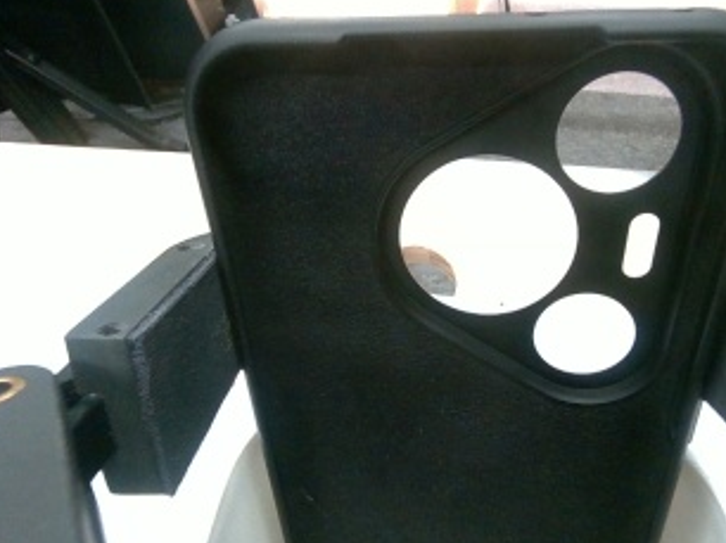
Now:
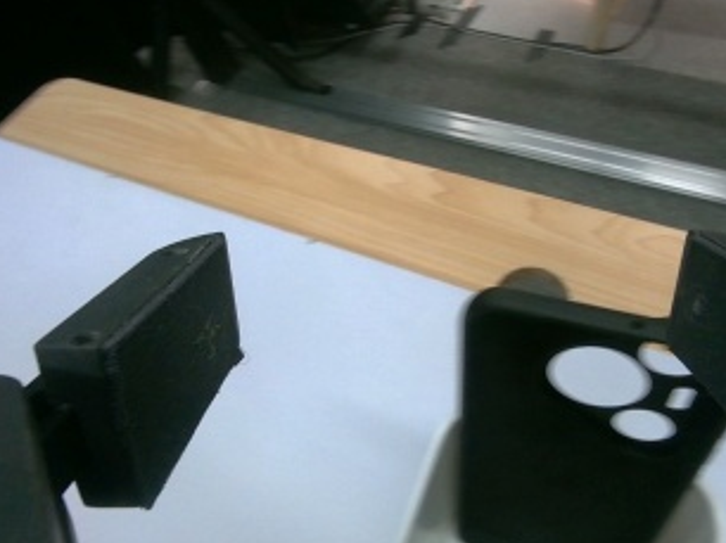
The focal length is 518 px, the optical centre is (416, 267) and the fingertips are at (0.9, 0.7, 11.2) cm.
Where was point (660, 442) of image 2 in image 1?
[619, 364]
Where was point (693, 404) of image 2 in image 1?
[657, 256]
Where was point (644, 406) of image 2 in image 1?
[580, 285]
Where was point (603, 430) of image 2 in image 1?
[523, 366]
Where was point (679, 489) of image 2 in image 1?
[668, 450]
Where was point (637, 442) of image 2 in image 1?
[581, 378]
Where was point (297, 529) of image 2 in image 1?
out of view
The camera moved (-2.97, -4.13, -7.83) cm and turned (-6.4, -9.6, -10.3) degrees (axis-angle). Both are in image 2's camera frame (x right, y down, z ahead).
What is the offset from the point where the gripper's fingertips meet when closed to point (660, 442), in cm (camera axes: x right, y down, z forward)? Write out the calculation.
In image 1: (619, 364)
Lens distortion: small
Corrected for the turn = (619, 364) rotated by (6.4, 9.6, 10.3) degrees = (704, 355)
Disparity in y = 355 - 442 = -87 px
Pixels from centre = 355 - 267 = 88 px
Depth = (focal length × move down - pixels from centre × move ahead) / disparity = (518 × (-4.13) - 88 × (-7.83)) / (-87) = (-2139.34 - (-689.04)) / (-87) = -1450.3 / (-87) = 16.7 cm
Right of the camera = (x - centre x) × depth / focal length = (660 - 416) × 16.7 / 518 = 7.9 cm
Down from the camera = (y - centre y) × depth / focal length = (442 - 267) × 16.7 / 518 = 5.6 cm
From the fingertips = (right, down, depth) - fingertips = (7.9, 5.6, 16.7) - (0.9, 0.7, 11.2) = (7.0, 4.9, 5.5) cm
Is that point where the fingertips would close? no
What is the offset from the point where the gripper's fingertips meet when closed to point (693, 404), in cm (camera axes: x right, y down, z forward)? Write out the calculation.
In image 1: (657, 256)
Lens distortion: small
Corrected for the turn = (657, 256) rotated by (6.4, 9.6, 10.3) degrees = (777, 250)
Disparity in y = 250 - 404 = -154 px
Pixels from centre = 250 - 267 = -17 px
Depth = (focal length × move down - pixels from centre × move ahead) / disparity = (518 × (-4.13) - (-17) × (-7.83)) / (-154) = (-2139.34 - 133.11) / (-154) = -2272.45 / (-154) = 14.8 cm
Right of the camera = (x - centre x) × depth / focal length = (693 - 416) × 14.8 / 518 = 7.9 cm
Down from the camera = (y - centre y) × depth / focal length = (404 - 267) × 14.8 / 518 = 3.9 cm
From the fingertips = (right, down, depth) - fingertips = (7.9, 3.9, 14.8) - (0.9, 0.7, 11.2) = (7.0, 3.2, 3.6) cm
Is that point where the fingertips would close? no
